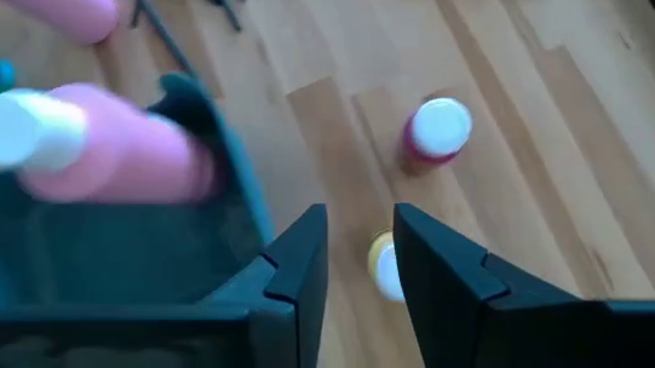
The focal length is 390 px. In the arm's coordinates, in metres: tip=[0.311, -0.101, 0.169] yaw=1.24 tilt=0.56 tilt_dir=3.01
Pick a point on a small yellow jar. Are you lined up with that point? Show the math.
Small yellow jar: at (385, 265)
Where the gripper would land: (376, 222)
Offset right in the image ~ 0.005 m
Offset up in the image ~ -0.021 m
Image right, in the arm's axes = (cos(yaw), sin(yaw)) = (cos(1.24), sin(1.24)) = (0.325, 0.946)
Image up, in the arm's axes = (-sin(yaw), cos(yaw)) = (-0.946, 0.325)
Move = offset right * image right + offset up * image up = 0.005 * (0.325, 0.946) + (-0.021) * (-0.946, 0.325) = (0.021, -0.002) m
Target = tip + move = (0.311, -0.101) + (0.021, -0.002) = (0.332, -0.103) m
Distance to move = sqrt(0.021**2 + (-0.002)**2) = 0.021 m
Lined up (within 0.02 m)? 0.021 >= 0.02, so no
